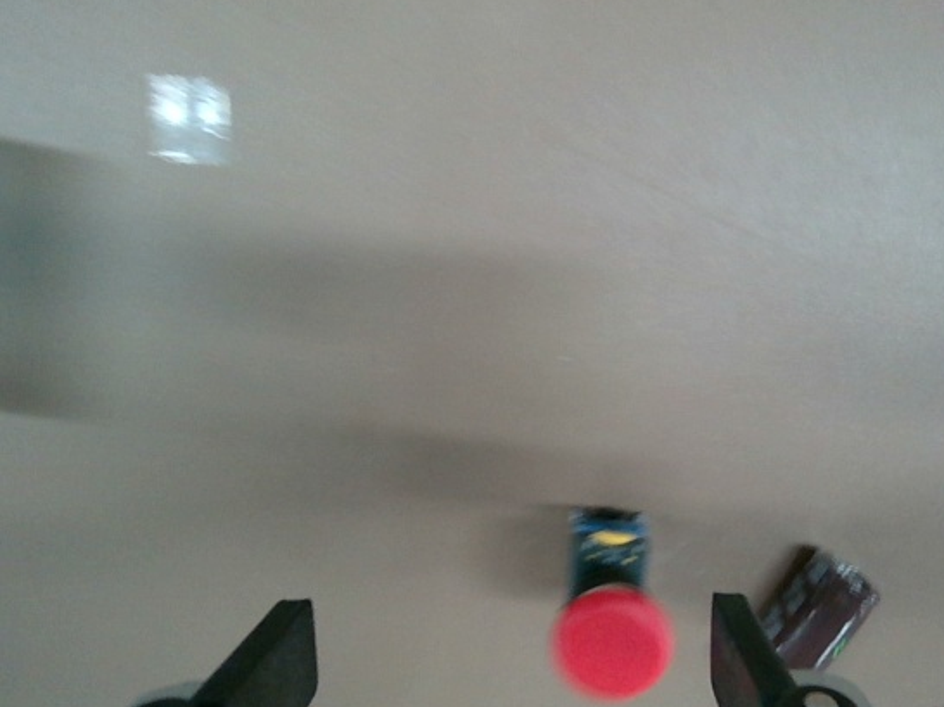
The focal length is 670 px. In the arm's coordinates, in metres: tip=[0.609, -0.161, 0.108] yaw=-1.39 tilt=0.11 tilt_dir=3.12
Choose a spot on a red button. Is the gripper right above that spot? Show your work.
Red button: at (612, 642)
Where the gripper would land: (539, 453)
Gap right in the image ≈ 0.026 m
Gap up in the image ≈ -0.037 m
Image right, in the arm's axes = (cos(yaw), sin(yaw)) = (cos(-1.39), sin(-1.39)) = (0.180, -0.984)
Image up, in the arm's axes = (-sin(yaw), cos(yaw)) = (0.984, 0.180)
Move = gap right · image right + gap up · image up = 0.026 · (0.180, -0.984) + (-0.037) · (0.984, 0.180) = (-0.032, -0.032) m
Goal = tip + move = (0.609, -0.161) + (-0.032, -0.032) = (0.577, -0.193) m
Length of the move = √((-0.032)² + (-0.032)²) = 0.045 m
Lined up (within 0.02 m)? 0.045 ≥ 0.02, so no
